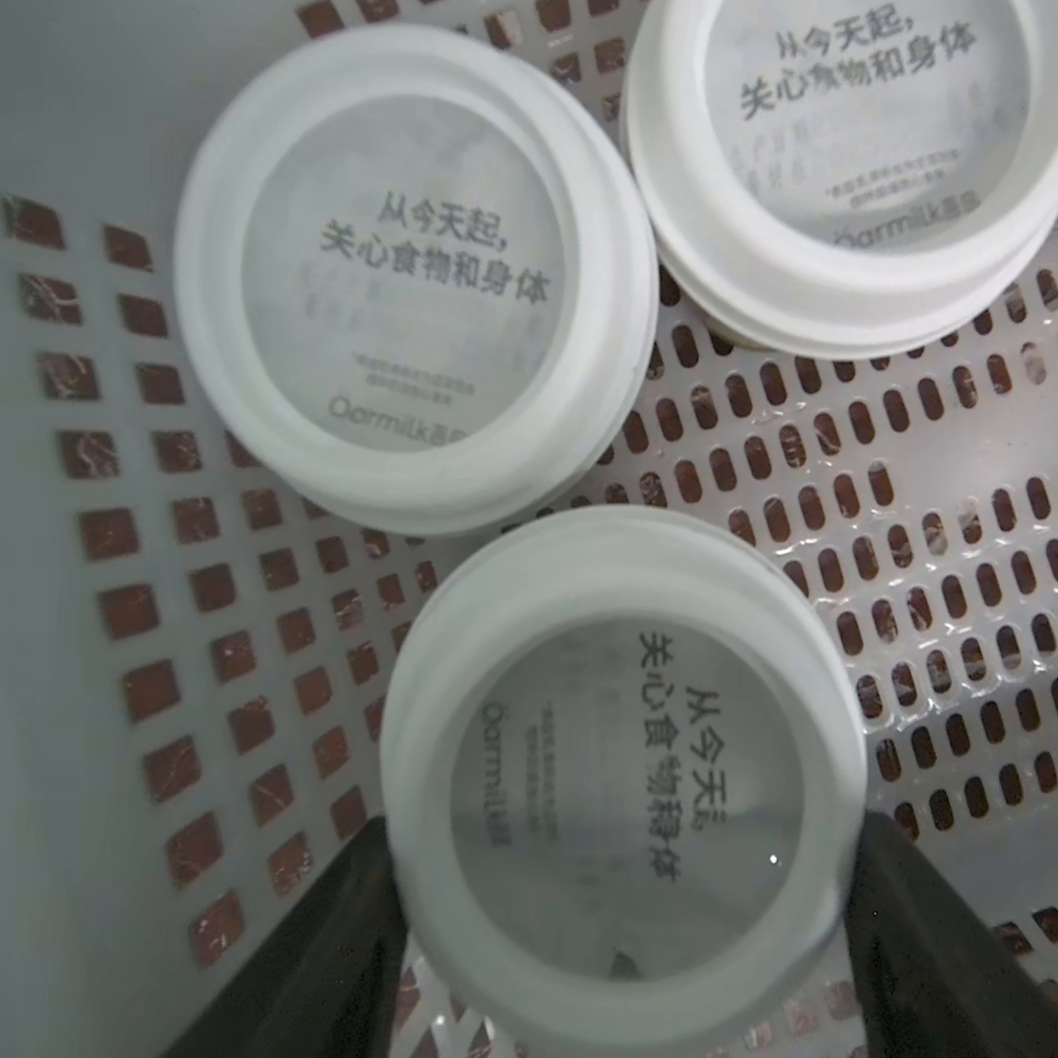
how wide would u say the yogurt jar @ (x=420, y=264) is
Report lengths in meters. Close to 0.072 m.
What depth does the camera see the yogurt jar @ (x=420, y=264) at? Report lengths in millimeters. Maybe 102 mm.
